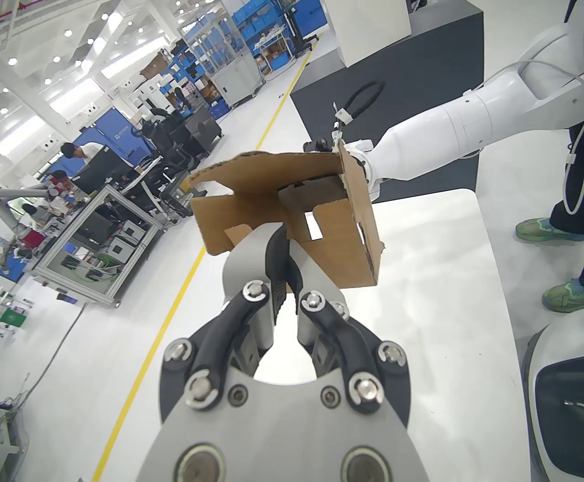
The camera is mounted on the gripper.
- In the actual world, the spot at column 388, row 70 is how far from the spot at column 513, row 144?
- 1.13 m.
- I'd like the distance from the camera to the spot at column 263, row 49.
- 5.75 m.
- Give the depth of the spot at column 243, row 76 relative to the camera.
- 5.14 m.
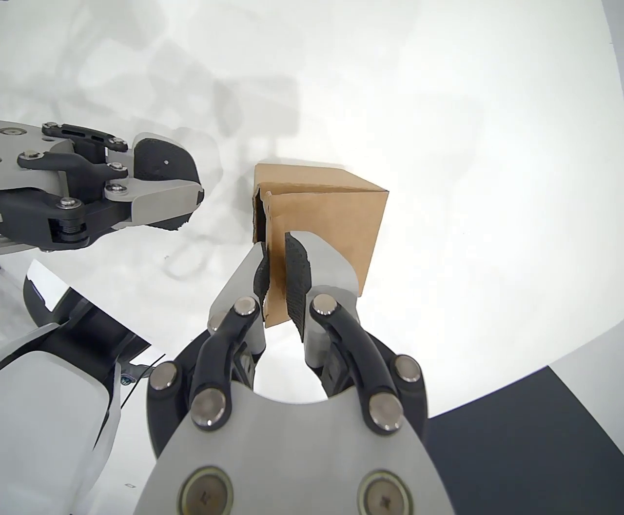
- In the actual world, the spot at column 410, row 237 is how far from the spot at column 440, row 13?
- 0.19 m.
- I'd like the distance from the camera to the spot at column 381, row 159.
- 0.21 m.
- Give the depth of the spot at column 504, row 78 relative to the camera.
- 0.18 m.
